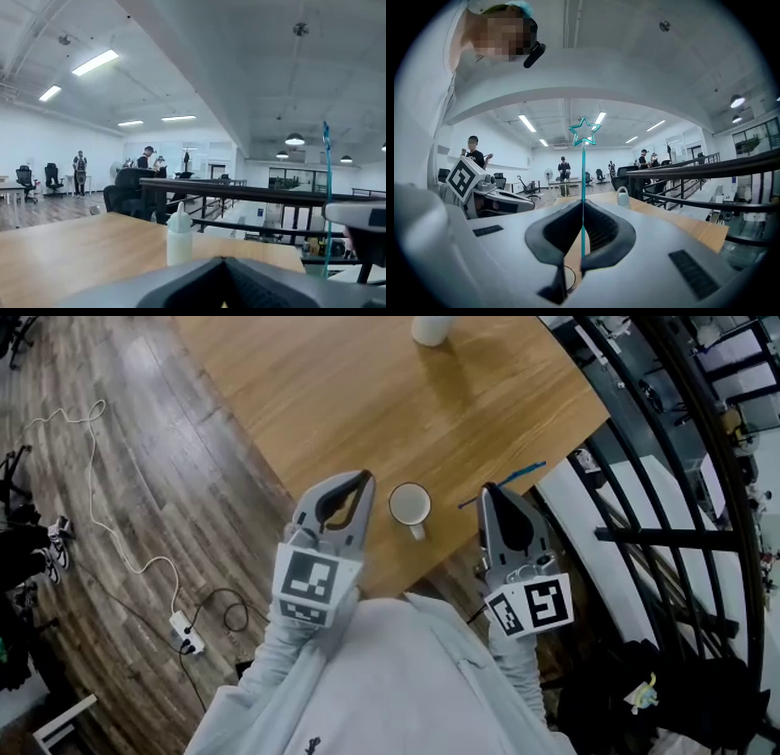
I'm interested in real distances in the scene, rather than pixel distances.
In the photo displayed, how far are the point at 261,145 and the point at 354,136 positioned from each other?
4.334 metres

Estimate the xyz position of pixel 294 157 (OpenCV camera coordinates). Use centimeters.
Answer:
(404.2, 1.7, 552.0)

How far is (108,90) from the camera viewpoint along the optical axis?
455.8cm

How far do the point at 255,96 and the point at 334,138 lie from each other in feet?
14.209

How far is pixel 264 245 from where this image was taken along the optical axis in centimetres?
60.6

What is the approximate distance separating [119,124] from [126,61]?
3.341 metres

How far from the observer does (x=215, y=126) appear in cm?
586.2

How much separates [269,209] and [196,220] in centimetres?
660.0

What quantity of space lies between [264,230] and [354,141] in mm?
7830

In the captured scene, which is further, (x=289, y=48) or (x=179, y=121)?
(x=179, y=121)

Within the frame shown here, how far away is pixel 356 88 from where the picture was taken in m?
2.680

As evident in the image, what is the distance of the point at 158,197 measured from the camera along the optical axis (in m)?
1.064

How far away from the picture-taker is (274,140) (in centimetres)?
591.1

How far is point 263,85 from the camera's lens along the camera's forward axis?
386.5 cm

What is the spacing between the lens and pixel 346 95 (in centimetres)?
307.7

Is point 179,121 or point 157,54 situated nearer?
point 157,54

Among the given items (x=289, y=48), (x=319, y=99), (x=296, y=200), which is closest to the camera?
(x=296, y=200)

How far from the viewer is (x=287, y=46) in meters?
2.455

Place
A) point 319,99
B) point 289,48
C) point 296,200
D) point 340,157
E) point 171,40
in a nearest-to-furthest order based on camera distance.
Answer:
point 296,200
point 171,40
point 289,48
point 319,99
point 340,157

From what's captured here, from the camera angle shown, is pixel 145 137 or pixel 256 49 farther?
pixel 145 137

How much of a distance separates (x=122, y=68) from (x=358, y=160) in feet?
29.884

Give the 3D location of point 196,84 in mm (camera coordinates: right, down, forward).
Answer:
(20, -868, 1930)

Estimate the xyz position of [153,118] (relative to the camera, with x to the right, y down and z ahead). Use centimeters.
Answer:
(-156.8, -140.5, 632.1)
